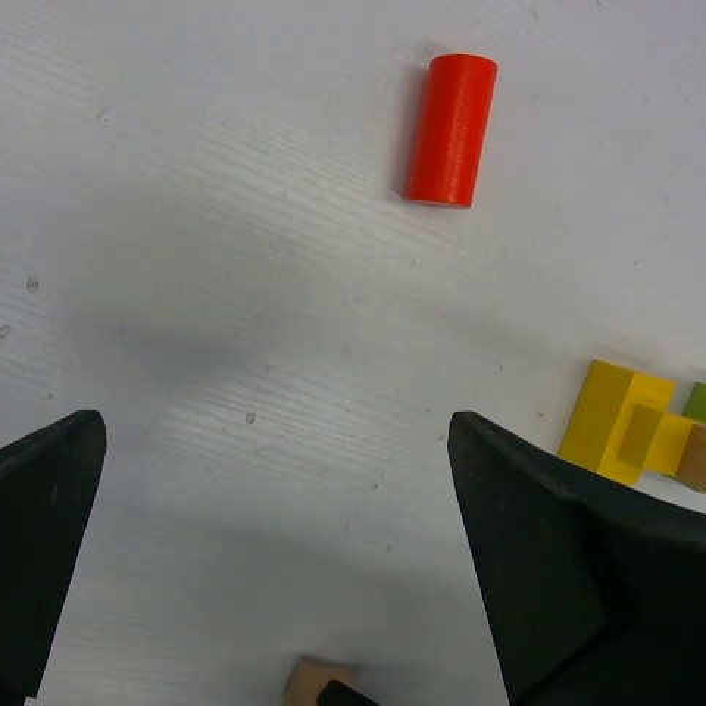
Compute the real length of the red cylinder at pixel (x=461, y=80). 5.1 cm.
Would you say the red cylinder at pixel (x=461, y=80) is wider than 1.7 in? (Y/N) N.
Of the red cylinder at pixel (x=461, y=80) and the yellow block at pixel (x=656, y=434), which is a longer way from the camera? The yellow block.
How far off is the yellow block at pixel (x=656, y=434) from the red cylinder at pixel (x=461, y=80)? 16.3 cm.
